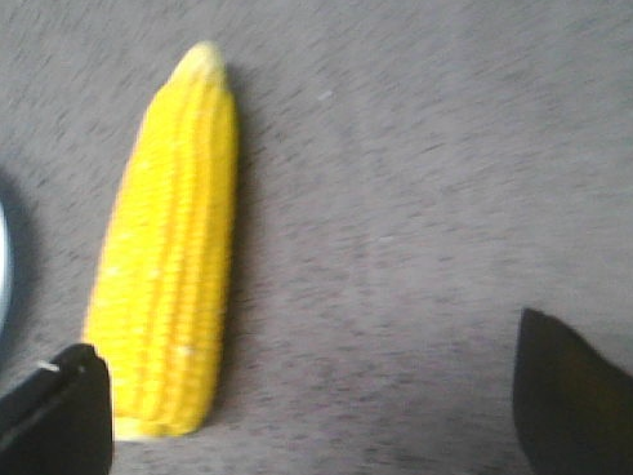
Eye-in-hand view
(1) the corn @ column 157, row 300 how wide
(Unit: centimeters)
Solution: 4.8 centimeters
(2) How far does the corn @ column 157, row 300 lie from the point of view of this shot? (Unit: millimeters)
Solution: 232 millimeters
